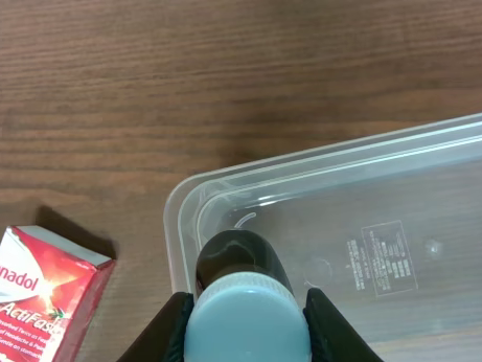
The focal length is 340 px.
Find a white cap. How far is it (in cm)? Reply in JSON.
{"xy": [247, 333], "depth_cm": 7.9}
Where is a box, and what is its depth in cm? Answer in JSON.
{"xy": [25, 327], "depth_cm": 21.6}
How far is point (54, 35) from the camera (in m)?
0.283
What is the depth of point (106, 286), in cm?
25.1
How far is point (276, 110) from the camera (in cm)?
26.2
